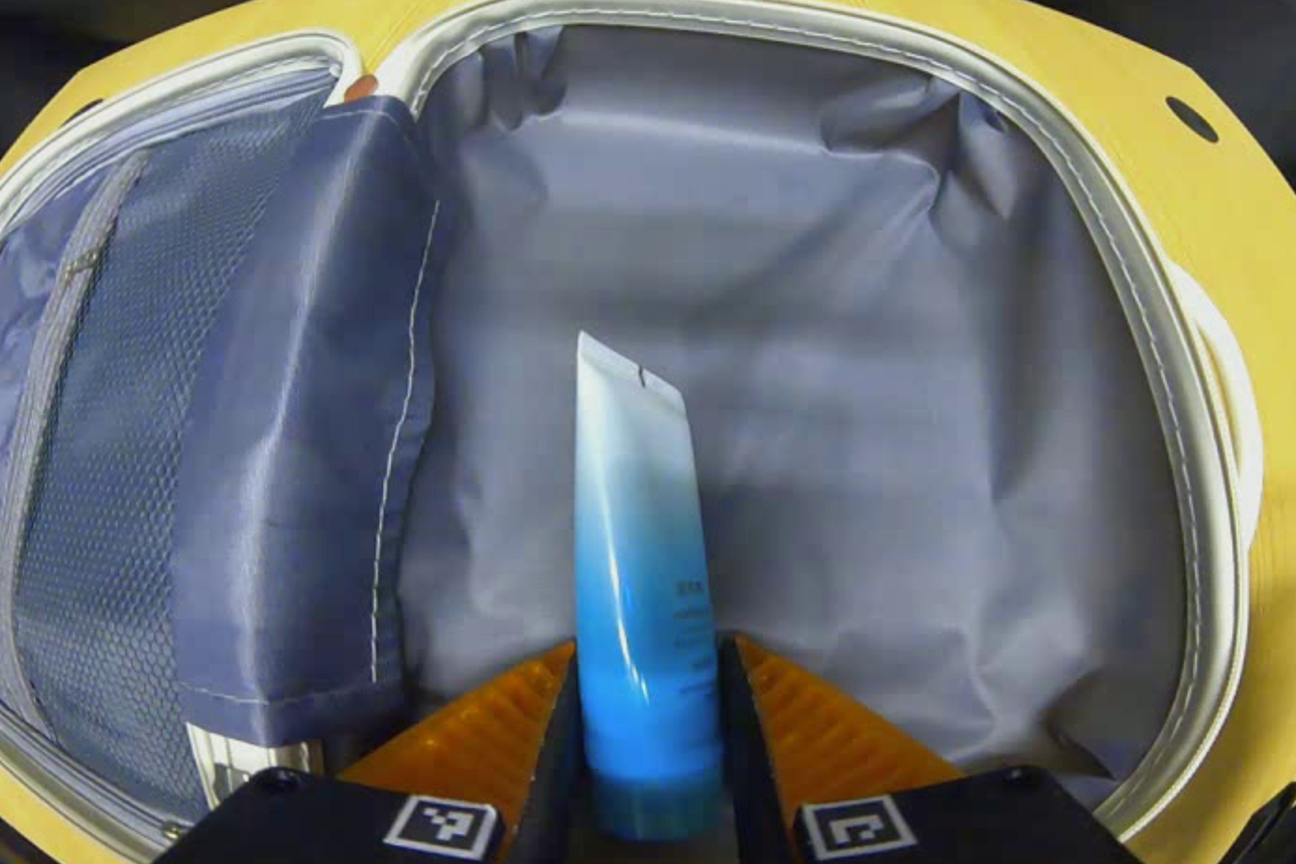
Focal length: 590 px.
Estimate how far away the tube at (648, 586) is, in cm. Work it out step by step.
True size: about 2.7 cm
Opposite edges: (574, 590), (707, 584)
Size in the image = sqrt((707 - 574)^2 + (590 - 584)^2) = 133 px
Depth = focal length * true size / size in the image = 590 * 2.7 / 133 = 12.0 cm
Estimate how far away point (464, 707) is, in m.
0.099
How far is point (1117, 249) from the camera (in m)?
0.120
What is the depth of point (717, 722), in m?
0.104
